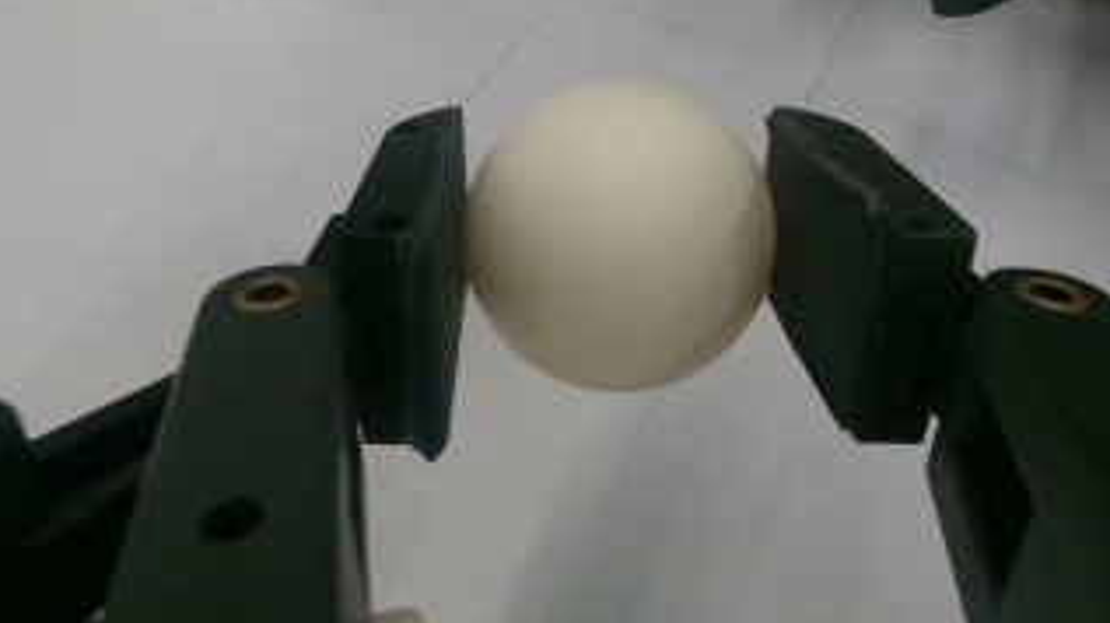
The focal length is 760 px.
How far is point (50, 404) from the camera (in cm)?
16.9
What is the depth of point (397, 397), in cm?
8.7
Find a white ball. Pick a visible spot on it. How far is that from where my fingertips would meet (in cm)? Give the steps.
Where the fingertips would meet: at (599, 204), depth ≈ 10.8 cm
White ball: at (618, 236), depth ≈ 9.6 cm
Ahead = object depth - fingertip depth = 9.6 - 10.8 = -1.2 cm
Right of the fingertips ≈ 0.2 cm
Down from the fingertips ≈ 0.4 cm
Distance = √(ahead² + right² + down²) = √((-1.2)² + 0.2² + 0.4²) = 1.3 cm
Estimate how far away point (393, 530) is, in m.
0.159
